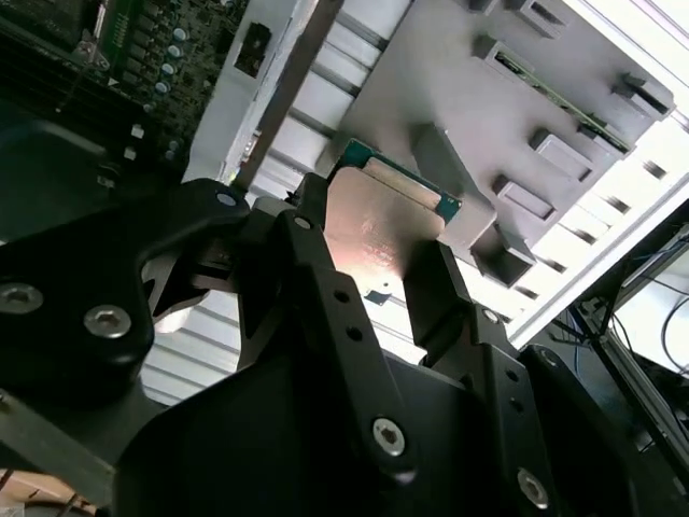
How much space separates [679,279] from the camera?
129.4 cm

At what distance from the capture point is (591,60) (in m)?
0.32

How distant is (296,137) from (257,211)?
0.852 feet

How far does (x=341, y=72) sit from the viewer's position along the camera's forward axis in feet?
1.09

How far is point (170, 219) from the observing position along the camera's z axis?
91 millimetres

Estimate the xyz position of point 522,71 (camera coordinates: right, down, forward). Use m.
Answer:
(0.127, -0.130, 0.299)

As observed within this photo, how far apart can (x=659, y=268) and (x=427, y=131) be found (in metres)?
1.29

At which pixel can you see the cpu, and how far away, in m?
(380, 226), 0.143 m

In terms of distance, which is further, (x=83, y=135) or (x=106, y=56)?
(x=83, y=135)

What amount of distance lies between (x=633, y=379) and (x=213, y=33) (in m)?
1.21

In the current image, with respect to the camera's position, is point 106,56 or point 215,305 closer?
point 106,56

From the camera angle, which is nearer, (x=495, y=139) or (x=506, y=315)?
(x=495, y=139)

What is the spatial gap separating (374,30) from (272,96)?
0.09m

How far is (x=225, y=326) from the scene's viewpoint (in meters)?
0.48

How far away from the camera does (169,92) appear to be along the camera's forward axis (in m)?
0.32

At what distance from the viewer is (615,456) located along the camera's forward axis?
0.275 feet

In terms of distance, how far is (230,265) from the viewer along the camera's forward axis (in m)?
0.11

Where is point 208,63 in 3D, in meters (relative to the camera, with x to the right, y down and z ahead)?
(-0.098, -0.141, 0.310)
